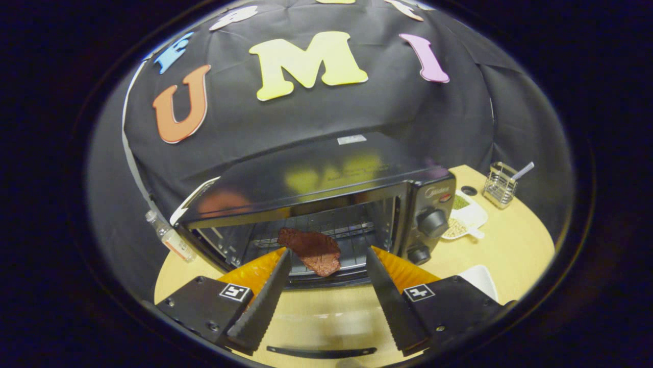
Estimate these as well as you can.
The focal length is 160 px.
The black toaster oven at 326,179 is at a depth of 15 cm.
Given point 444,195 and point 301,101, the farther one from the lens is point 301,101.
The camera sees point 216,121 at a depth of 40 cm.
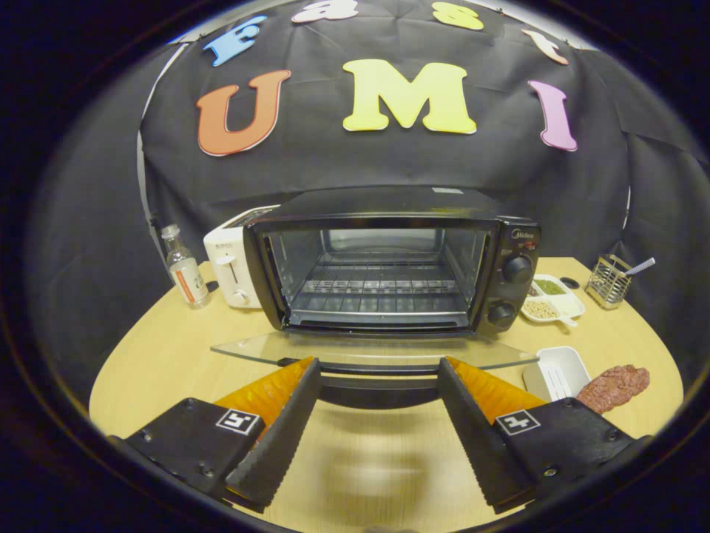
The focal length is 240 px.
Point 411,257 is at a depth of 46 cm.
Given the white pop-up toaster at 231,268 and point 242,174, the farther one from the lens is point 242,174.
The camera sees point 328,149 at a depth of 55 cm.
